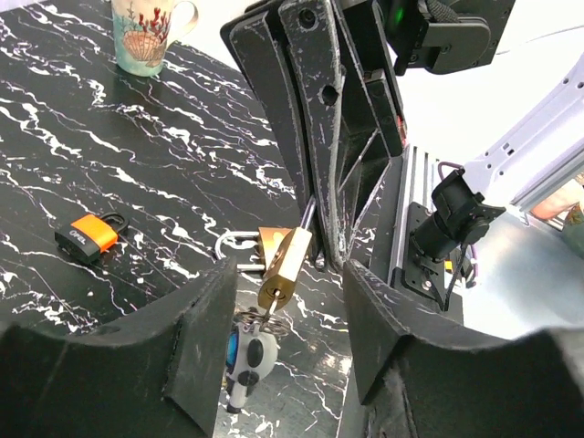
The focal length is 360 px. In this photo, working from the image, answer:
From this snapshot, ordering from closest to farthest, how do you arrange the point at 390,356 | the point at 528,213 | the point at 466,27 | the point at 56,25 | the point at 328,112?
the point at 390,356 → the point at 328,112 → the point at 466,27 → the point at 56,25 → the point at 528,213

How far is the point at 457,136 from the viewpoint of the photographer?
782mm

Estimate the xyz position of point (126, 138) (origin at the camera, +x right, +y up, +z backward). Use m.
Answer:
(-0.237, 0.119, -0.501)

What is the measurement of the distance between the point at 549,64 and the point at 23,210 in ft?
2.805

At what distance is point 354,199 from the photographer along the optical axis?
7.59 inches

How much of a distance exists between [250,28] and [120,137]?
0.409m

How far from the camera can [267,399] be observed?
14.03 inches

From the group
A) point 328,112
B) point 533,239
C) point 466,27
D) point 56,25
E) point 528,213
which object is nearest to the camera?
point 328,112

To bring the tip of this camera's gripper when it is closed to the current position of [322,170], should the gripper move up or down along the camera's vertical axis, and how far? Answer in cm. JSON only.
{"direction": "up", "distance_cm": 4.4}

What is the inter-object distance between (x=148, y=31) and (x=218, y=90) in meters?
0.152

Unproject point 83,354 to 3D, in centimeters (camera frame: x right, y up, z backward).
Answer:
(-2.6, -1.7, -4.4)

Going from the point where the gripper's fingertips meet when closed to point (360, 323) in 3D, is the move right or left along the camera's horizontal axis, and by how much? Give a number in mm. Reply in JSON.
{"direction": "right", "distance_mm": 23}

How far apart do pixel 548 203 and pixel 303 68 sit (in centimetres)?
85.9

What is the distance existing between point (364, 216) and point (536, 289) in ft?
1.168

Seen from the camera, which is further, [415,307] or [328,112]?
[328,112]

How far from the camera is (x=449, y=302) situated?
1.751 feet

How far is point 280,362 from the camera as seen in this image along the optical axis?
0.385 m

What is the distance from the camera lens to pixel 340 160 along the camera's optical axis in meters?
0.182

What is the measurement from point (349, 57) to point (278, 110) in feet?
0.136

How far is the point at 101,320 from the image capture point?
1.127ft

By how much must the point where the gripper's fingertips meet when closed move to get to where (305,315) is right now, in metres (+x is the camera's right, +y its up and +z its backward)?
(0.016, -0.094, -0.285)

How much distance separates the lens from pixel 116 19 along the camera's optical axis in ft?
1.764

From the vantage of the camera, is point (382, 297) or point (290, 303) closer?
point (382, 297)

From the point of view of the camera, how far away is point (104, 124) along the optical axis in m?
0.503

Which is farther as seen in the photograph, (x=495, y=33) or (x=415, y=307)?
(x=495, y=33)

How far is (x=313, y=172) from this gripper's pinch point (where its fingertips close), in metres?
0.049

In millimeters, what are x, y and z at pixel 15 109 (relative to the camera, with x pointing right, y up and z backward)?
(-363, 147, -461)
